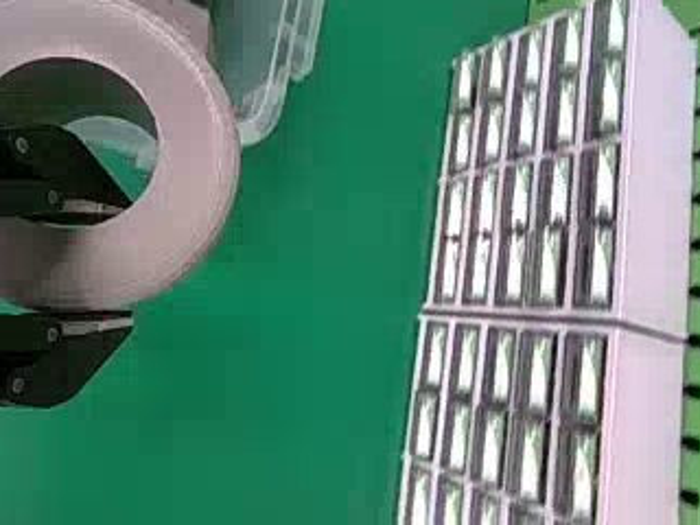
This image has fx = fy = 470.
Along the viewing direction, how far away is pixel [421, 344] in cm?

I'd estimate 55.9 cm.

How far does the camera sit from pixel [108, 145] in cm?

It's roughly 35.2 cm from the lens.

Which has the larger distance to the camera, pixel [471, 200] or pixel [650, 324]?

I'd go with pixel [471, 200].

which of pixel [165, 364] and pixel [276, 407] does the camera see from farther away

Pixel [276, 407], it's more distant.

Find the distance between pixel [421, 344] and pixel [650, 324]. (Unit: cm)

Around 22.7 cm, point to point.

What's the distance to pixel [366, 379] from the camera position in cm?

Somewhere near 52.1 cm.

